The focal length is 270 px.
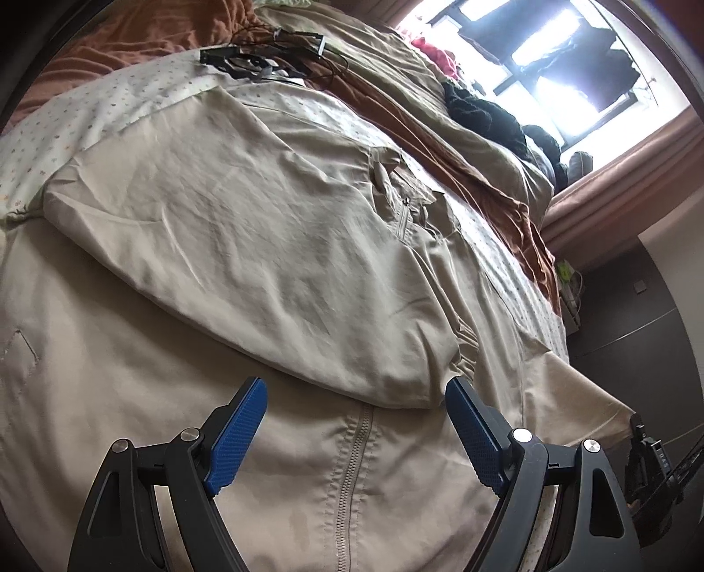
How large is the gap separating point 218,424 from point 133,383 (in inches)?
3.53

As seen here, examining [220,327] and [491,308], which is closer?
[220,327]

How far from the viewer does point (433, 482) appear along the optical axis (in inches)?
7.53

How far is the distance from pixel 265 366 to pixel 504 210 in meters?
0.774

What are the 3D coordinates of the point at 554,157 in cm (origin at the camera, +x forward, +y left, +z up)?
(115.1, -126.0, 92.8)

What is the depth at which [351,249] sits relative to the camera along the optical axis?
0.244 m

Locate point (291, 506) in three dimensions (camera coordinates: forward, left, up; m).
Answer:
(0.130, 0.038, -0.124)

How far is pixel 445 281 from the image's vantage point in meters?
0.334

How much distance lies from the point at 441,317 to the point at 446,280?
98mm

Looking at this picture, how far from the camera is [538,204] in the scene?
2.774 ft

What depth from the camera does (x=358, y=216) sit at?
27.2cm

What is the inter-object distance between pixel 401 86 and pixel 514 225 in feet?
1.674

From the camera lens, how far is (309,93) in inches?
14.24

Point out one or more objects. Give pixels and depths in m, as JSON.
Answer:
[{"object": "central zipper", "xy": [352, 461], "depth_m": 0.168}, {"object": "beige zip-front jacket", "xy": [247, 308], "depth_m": 0.170}]

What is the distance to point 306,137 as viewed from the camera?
0.302 meters

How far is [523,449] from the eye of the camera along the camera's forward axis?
2.40 inches

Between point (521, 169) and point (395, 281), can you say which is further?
point (521, 169)
